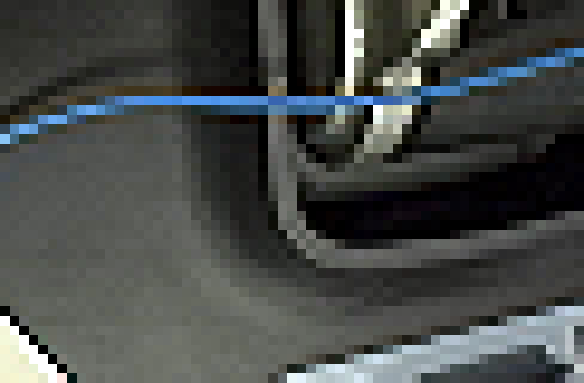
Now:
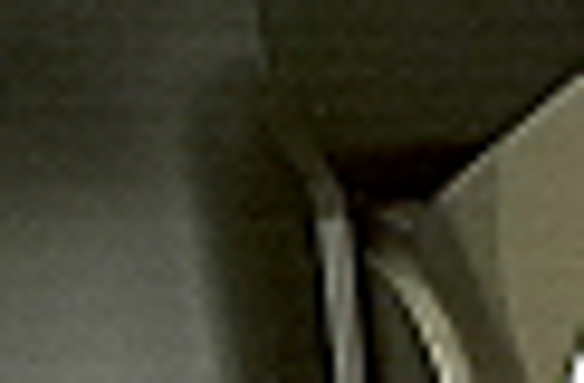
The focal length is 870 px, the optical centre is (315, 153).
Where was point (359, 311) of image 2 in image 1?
out of view
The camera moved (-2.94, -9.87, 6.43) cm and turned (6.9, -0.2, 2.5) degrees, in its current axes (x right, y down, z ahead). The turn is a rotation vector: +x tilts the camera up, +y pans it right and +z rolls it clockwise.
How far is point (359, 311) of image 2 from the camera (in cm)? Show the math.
In image 1: out of view, so can't triangulate
Estimated depth ≈ 27.4 cm
